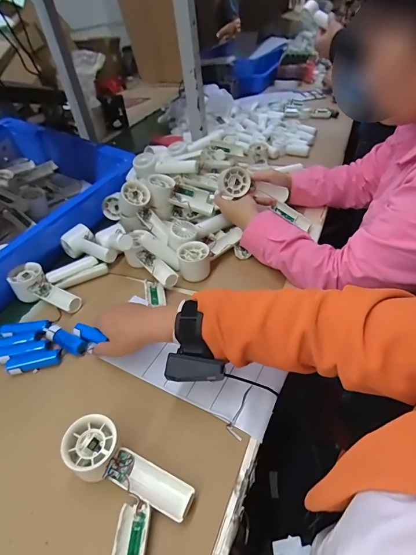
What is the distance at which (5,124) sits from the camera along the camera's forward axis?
87.3 centimetres

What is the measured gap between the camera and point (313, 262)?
20.92 inches

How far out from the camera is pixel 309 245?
1.839ft

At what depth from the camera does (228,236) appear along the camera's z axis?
2.128 feet

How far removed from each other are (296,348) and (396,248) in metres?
0.216

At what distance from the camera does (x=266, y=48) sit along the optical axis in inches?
76.40

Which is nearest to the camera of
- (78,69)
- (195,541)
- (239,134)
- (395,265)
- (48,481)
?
(195,541)

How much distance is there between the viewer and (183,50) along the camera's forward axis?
877mm

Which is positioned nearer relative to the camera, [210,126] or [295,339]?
[295,339]

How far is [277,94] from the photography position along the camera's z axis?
4.667ft

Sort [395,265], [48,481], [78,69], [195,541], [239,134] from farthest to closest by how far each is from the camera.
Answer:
1. [78,69]
2. [239,134]
3. [395,265]
4. [48,481]
5. [195,541]

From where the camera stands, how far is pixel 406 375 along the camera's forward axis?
10.83 inches

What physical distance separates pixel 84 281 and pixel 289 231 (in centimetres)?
38.7

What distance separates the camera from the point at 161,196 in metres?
0.688

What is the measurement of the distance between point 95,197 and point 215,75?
3.462ft

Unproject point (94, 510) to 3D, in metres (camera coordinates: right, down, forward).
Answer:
(-0.122, 0.250, 0.352)

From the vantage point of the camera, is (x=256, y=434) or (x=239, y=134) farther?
(x=239, y=134)

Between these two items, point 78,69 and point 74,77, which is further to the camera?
point 78,69

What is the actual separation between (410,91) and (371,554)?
0.531 metres

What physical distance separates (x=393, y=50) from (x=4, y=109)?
1.138 m

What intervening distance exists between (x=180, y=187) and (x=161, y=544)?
611 millimetres

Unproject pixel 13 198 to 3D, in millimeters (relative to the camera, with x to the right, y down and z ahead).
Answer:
(-452, -184, 763)

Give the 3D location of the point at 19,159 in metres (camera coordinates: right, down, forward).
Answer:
(-0.527, -0.331, 0.915)
